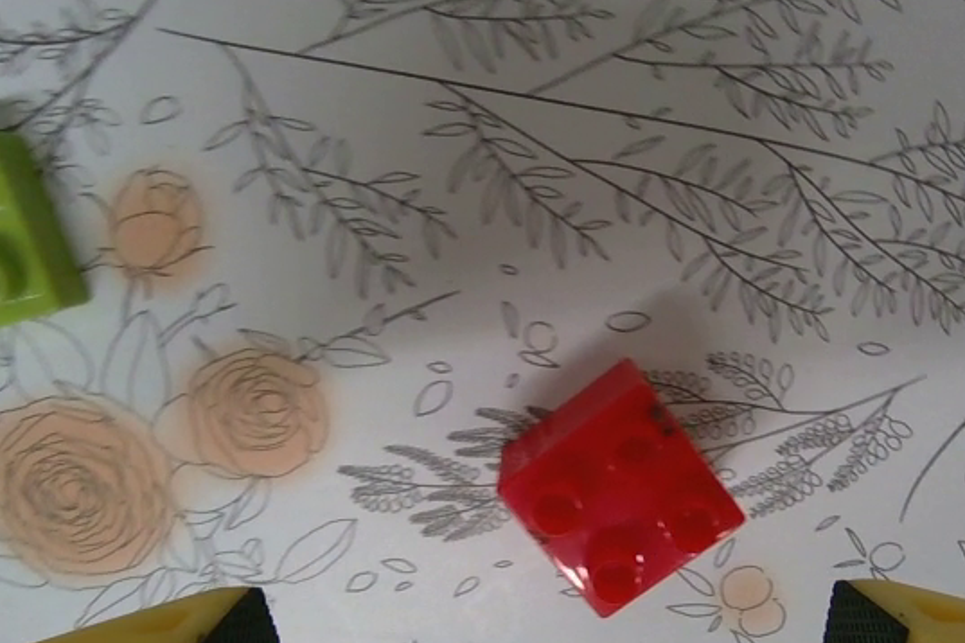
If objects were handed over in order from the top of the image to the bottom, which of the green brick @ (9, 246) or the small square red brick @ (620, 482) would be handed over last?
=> the small square red brick
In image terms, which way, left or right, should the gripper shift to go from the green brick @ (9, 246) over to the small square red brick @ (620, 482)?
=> right
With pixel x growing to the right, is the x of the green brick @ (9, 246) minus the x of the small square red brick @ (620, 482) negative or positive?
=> negative
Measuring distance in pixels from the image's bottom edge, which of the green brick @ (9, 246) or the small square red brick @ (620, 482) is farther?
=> the green brick
